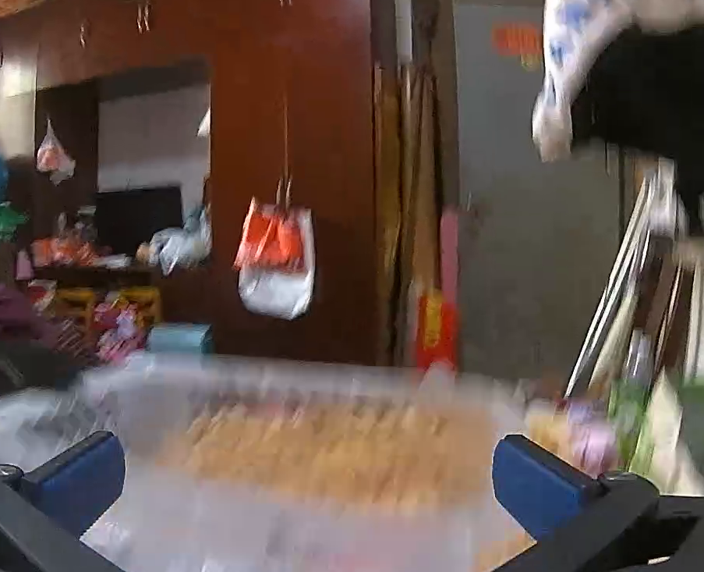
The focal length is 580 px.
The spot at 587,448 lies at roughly 99.6cm from the camera.
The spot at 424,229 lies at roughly 271.2cm from the camera.
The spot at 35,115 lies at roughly 289.2cm from the camera.
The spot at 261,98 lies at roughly 251.3cm from the camera.
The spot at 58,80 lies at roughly 282.2cm from the camera.
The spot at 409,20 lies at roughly 278.3cm from the camera.
